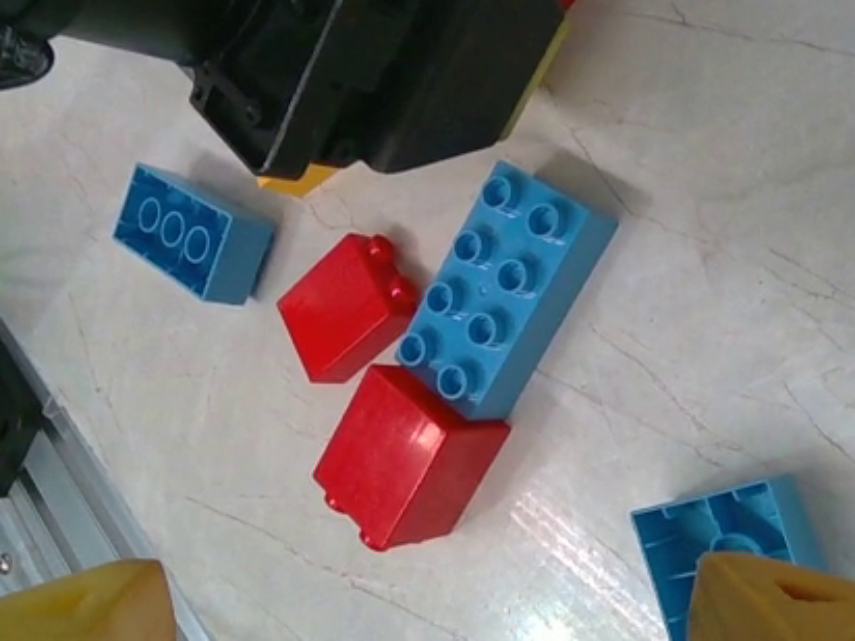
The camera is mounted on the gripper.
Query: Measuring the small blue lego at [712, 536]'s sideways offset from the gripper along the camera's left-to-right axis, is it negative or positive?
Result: positive
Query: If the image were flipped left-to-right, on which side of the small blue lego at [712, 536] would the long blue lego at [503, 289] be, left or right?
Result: right
